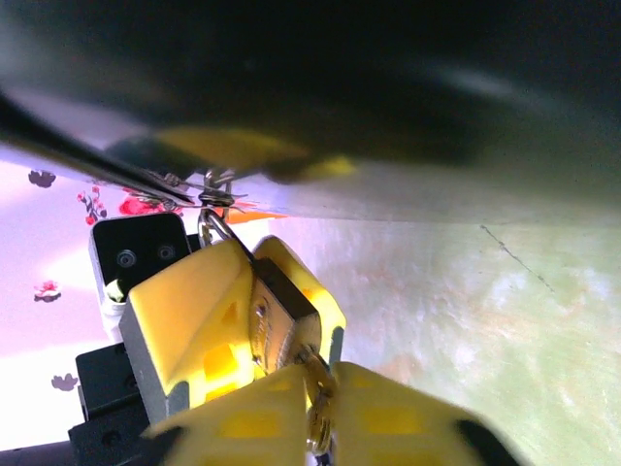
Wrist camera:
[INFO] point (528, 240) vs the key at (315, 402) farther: Point (528, 240).
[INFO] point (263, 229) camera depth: 73.2 cm.
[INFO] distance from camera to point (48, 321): 65.1 cm.
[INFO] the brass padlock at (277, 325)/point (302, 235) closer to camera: The brass padlock at (277, 325).
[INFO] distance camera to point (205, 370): 9.8 cm.
